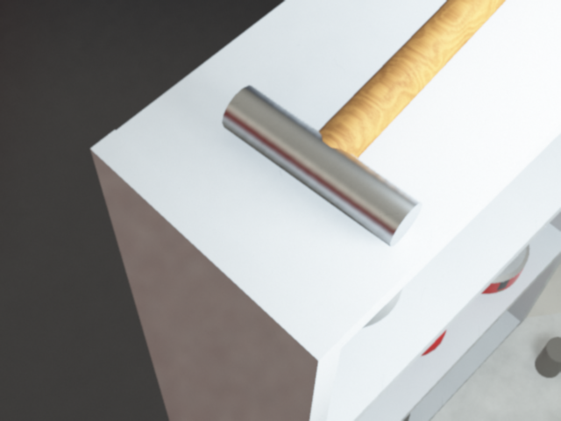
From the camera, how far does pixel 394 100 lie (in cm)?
49.5

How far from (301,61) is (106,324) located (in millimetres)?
1488

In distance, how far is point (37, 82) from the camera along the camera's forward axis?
2.235 metres

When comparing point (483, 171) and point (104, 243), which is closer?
point (483, 171)

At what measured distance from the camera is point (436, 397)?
44.22 inches

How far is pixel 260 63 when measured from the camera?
0.533 meters

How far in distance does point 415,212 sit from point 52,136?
1.800 m

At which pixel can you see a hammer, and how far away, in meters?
(359, 124), 0.484 meters

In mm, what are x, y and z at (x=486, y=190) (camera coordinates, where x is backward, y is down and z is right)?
(-495, -10, 107)

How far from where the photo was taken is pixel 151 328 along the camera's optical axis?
0.699 meters

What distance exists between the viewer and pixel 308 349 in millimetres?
450

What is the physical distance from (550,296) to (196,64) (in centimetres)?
127.7

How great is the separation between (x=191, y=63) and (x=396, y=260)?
1855mm

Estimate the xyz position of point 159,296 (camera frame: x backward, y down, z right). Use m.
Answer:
(-0.608, 0.055, -0.077)

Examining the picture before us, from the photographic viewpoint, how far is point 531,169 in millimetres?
761

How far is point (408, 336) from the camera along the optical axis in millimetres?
690

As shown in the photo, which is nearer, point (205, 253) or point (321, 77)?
point (205, 253)

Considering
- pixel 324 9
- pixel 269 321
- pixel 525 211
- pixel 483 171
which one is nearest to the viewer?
pixel 269 321
